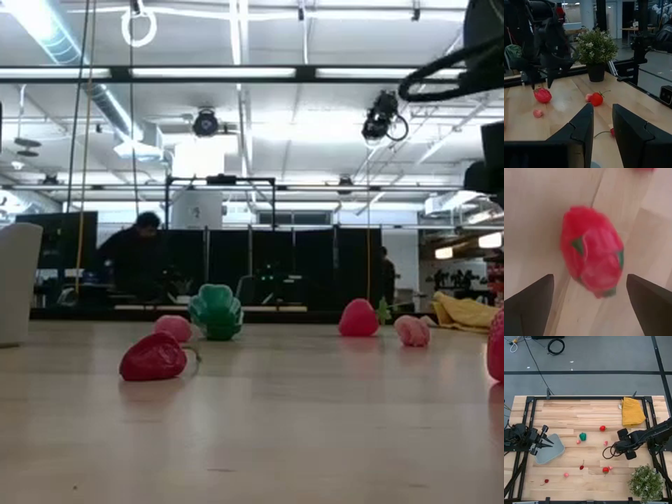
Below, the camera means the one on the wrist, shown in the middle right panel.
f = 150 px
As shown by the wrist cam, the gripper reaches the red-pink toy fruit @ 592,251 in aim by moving up.
